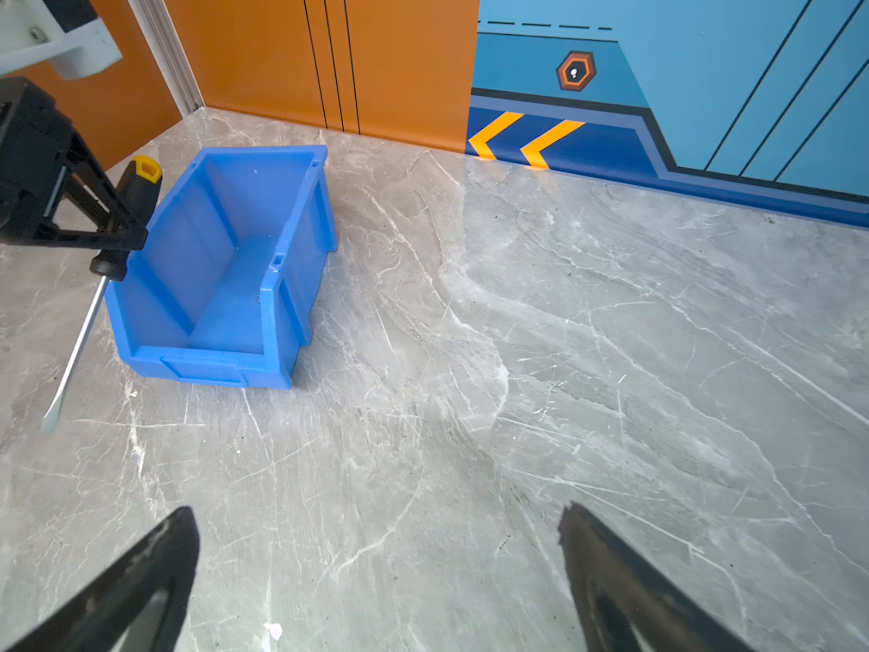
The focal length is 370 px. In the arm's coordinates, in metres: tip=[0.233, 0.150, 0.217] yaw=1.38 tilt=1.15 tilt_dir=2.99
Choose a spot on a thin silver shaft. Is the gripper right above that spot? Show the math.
Thin silver shaft: at (52, 422)
Going straight down, the gripper lands at: (405, 590)
Gap right in the image ≈ -0.318 m
Gap up in the image ≈ 0.123 m
Image right, in the arm's axes = (cos(yaw), sin(yaw)) = (cos(1.38), sin(1.38)) = (0.190, 0.982)
Image up, in the arm's axes = (-sin(yaw), cos(yaw)) = (-0.982, 0.190)
Move = gap right × image right + gap up × image up = -0.318 × (0.190, 0.982) + 0.123 × (-0.982, 0.190) = (-0.181, -0.289) m
New position = tip + move = (0.233, 0.150) + (-0.181, -0.289) = (0.052, -0.139) m
Length of the move = √((-0.181)² + (-0.289)²) = 0.341 m
Lined up (within 0.02 m)? 0.341 ≥ 0.02, so no
